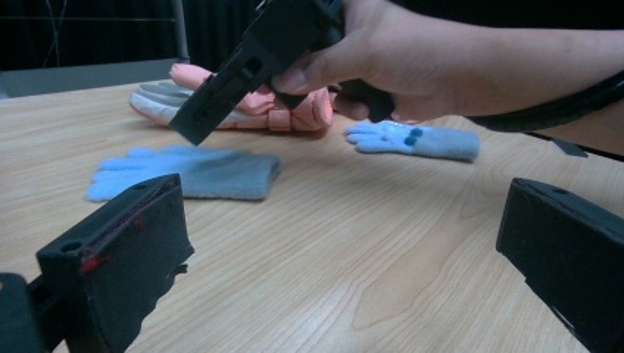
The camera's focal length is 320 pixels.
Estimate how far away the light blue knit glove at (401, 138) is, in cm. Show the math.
Physical size ≈ 13.3 cm
Opposite edges: (346, 134), (479, 144)
Size in pixels = √((479 - 346)² + (144 - 134)²) = 133 px
Depth = focal length · physical size / size in pixels = 320 · 13.3 / 133 = 32.0 cm
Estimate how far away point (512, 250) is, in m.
0.084
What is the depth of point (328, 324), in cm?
14.8
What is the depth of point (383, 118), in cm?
23.3
